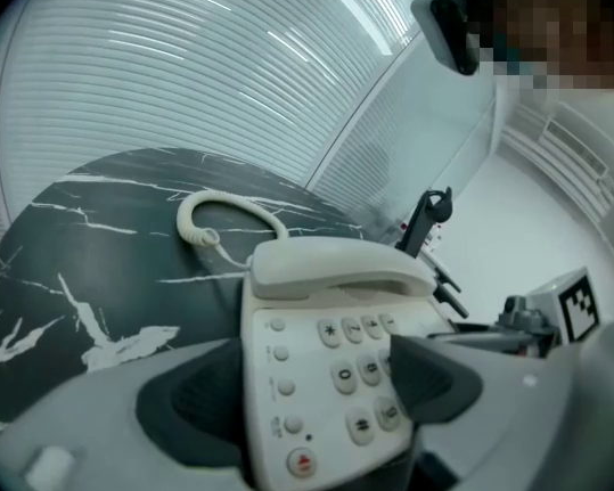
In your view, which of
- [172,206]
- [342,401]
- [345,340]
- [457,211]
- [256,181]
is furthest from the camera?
[457,211]

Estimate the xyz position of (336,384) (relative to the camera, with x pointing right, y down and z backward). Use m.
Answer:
(0.015, 0.071, -0.071)

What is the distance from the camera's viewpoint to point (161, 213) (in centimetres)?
15.0

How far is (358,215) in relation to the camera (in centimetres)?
99.4

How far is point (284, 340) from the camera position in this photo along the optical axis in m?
0.087

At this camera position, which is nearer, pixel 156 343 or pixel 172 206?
pixel 156 343

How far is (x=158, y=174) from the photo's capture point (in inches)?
7.60

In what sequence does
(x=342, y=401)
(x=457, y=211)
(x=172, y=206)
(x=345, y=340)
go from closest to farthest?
(x=342, y=401) < (x=345, y=340) < (x=172, y=206) < (x=457, y=211)

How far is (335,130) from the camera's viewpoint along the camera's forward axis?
550mm

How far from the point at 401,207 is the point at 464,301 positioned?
1.688 m

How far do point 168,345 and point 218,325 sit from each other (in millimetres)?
36

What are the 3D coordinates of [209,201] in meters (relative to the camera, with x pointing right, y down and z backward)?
(-0.132, -0.061, -0.212)

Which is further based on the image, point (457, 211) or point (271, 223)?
point (457, 211)

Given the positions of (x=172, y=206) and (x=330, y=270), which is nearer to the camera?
(x=330, y=270)

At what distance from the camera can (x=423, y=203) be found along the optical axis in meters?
0.723

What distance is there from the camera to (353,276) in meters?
0.107

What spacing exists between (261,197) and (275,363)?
29.2 centimetres

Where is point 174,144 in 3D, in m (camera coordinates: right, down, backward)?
(-0.351, -0.277, -0.361)

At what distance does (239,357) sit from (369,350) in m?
0.074

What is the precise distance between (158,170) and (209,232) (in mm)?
179

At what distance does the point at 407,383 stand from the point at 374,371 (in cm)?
2.1

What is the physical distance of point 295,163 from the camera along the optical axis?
58.6cm

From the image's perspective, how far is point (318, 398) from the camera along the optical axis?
0.065 meters
